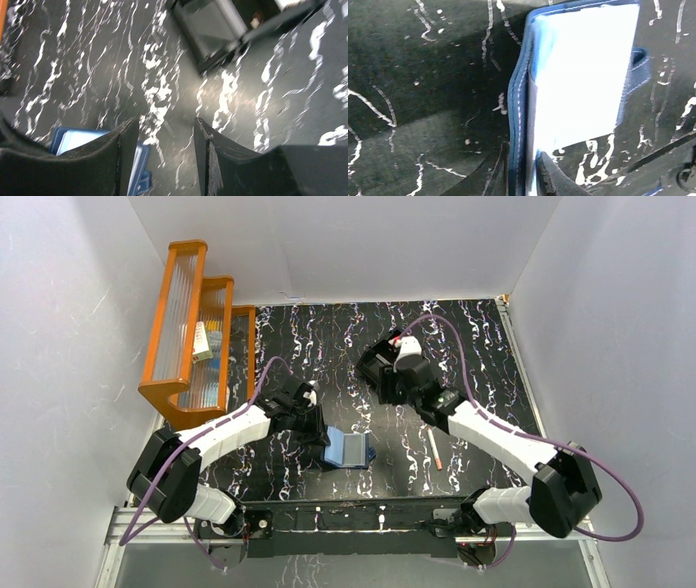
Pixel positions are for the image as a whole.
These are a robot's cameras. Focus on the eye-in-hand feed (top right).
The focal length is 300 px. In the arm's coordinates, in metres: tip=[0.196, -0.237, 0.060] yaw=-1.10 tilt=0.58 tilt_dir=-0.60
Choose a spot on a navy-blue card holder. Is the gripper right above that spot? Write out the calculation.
Navy-blue card holder: at (582, 72)
Going straight down, the gripper lands at: (519, 153)
Error right in the picture ≈ 0.065 m
Error up in the picture ≈ 0.012 m
Picture right, in the arm's axes = (cos(yaw), sin(yaw)) = (cos(-1.10), sin(-1.10)) = (0.454, -0.891)
Picture up, in the arm's axes = (-sin(yaw), cos(yaw)) = (0.891, 0.454)
Move = error right × picture right + error up × picture up = 0.065 × (0.454, -0.891) + 0.012 × (0.891, 0.454) = (0.040, -0.052) m
Target = tip + move = (0.196, -0.237) + (0.040, -0.052) = (0.236, -0.289) m
Distance to move = √(0.040² + (-0.052)²) = 0.066 m
Lined up (within 0.02 m)? 0.066 ≥ 0.02, so no
